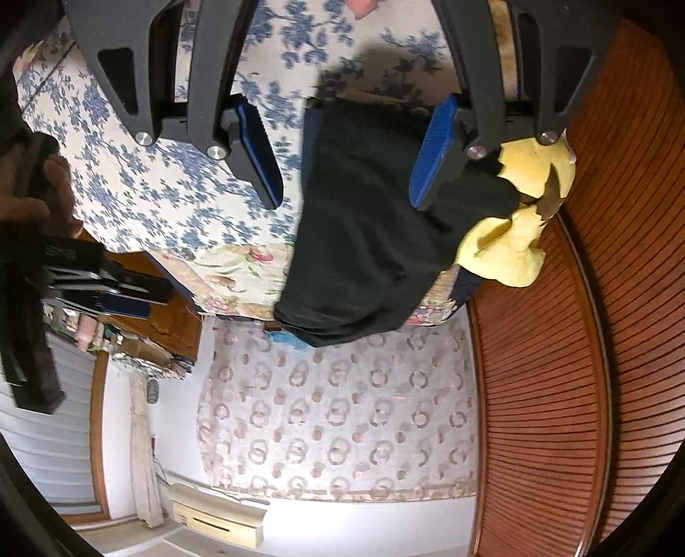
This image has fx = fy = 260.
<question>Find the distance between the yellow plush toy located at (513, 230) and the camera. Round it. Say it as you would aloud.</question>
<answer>forty-one centimetres</answer>
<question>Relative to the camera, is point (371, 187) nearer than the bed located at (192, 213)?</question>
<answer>yes</answer>
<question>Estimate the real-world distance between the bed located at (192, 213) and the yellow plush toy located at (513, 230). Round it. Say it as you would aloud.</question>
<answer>fifty-five centimetres</answer>
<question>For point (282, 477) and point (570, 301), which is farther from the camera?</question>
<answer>point (282, 477)</answer>
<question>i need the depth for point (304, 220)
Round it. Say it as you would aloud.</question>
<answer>twenty-two centimetres</answer>
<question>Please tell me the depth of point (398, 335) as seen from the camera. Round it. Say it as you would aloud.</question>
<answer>two hundred eleven centimetres</answer>
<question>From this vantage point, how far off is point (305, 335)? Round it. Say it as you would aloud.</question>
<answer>thirty centimetres</answer>
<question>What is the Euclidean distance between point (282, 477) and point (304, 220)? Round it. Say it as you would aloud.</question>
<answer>two hundred sixteen centimetres</answer>
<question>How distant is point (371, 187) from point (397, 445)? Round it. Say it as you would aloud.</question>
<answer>two hundred six centimetres</answer>
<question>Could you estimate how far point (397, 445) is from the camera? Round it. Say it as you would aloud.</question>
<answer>one hundred sixty-seven centimetres</answer>
